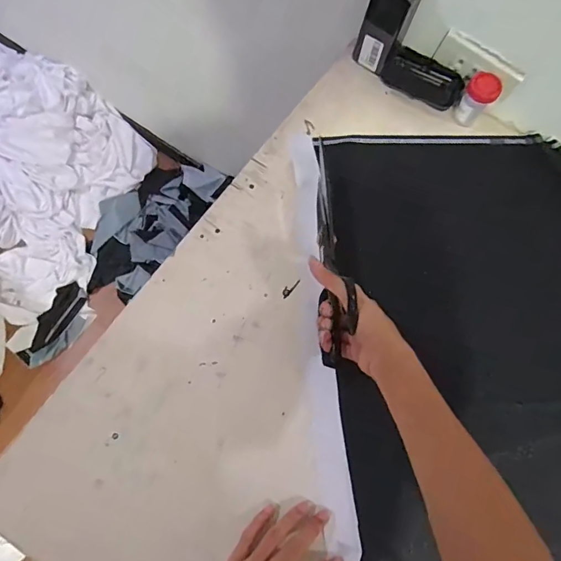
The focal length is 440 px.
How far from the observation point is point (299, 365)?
525 mm

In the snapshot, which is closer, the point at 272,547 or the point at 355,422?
the point at 272,547

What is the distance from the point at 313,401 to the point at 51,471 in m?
0.292

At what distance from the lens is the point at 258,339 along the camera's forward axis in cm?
53.1

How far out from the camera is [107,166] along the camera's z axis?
1.473 metres

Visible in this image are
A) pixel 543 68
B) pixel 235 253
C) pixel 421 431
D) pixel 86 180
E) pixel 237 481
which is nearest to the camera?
pixel 421 431

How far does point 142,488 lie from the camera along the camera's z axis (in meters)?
0.475

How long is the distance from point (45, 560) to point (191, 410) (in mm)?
197

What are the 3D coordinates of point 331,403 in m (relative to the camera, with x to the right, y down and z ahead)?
(0.060, 0.146, 0.516)

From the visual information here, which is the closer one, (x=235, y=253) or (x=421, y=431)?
(x=421, y=431)

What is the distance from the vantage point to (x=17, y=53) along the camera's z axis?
1584mm

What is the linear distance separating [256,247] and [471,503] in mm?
364

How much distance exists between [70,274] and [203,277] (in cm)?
98.4

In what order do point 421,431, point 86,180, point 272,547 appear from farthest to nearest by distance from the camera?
point 86,180, point 272,547, point 421,431

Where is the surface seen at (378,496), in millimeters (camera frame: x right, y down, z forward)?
(110, 241, 486)

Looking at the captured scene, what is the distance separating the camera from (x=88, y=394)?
1.604 feet

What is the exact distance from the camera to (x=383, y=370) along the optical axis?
16.67 inches

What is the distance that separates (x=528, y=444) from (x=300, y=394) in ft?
0.927

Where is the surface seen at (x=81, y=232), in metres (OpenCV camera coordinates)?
(-0.640, -0.153, 1.397)

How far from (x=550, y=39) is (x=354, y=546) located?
3.664 feet

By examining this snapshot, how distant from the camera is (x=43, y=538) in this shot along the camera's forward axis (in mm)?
439

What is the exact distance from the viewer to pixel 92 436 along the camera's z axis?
478mm
